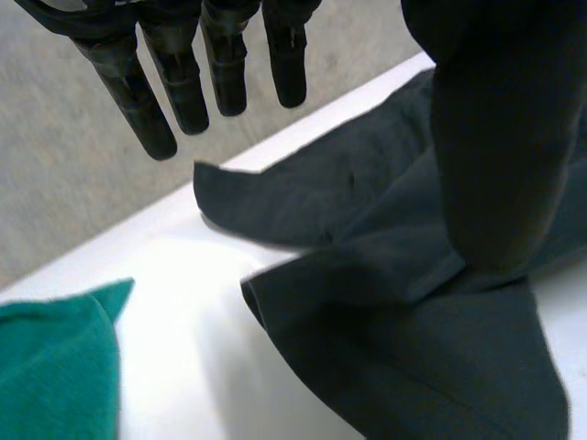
Q1. If you stretched a string from the spot at pixel <344, 109> straight to the spot at pixel <315, 14>, how long would it be?
A1. 8 in

Q2. depth from camera for the spot at pixel <344, 109>
A2. 26 in

Q3. Camera distance of the spot at pixel <315, 14>?
A3. 26 in

Q4. Work out how far the spot at pixel <140, 176> is from the camera's viewpoint.
A4. 24 in

